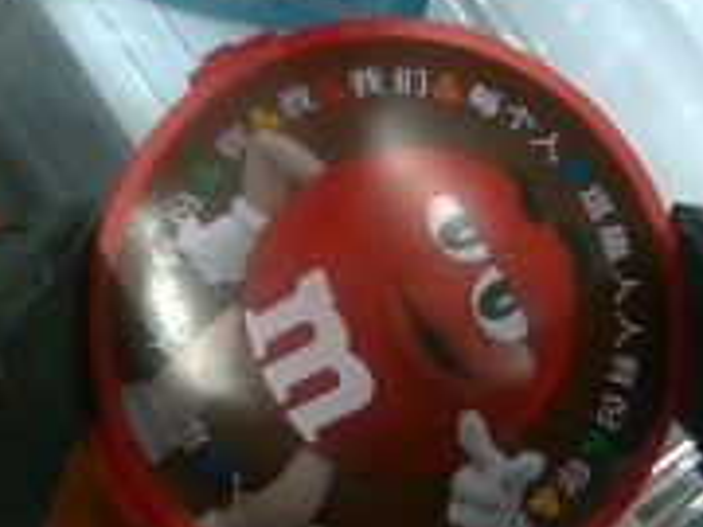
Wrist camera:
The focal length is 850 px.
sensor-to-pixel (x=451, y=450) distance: 83 millimeters.
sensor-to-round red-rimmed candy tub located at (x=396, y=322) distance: 82 millimeters.
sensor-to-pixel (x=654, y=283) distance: 85 millimeters.
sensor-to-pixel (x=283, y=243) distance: 82 millimeters.
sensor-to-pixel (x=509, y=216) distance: 84 millimeters.
